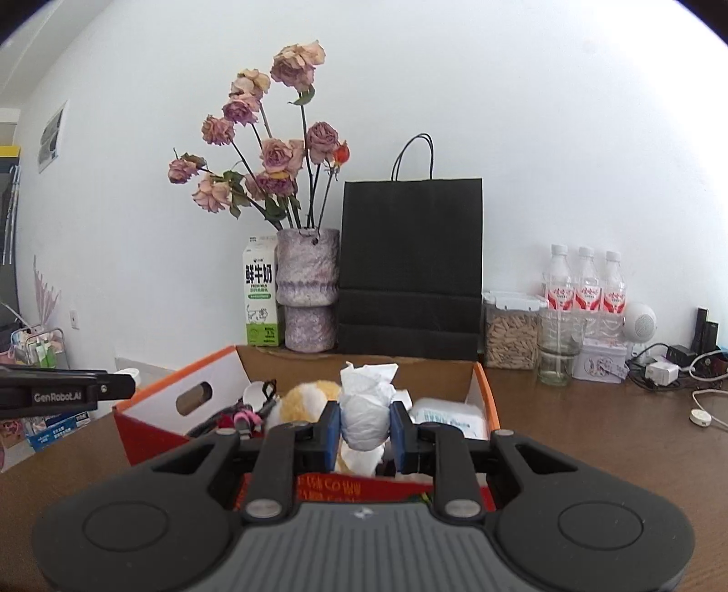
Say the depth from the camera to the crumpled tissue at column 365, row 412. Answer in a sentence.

The crumpled tissue at column 365, row 412 sits 131 mm from the camera.

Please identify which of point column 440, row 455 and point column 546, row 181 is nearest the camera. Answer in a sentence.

Looking at point column 440, row 455 and point column 546, row 181, what sits nearer the lens is point column 440, row 455.

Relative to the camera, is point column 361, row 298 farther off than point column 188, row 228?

no

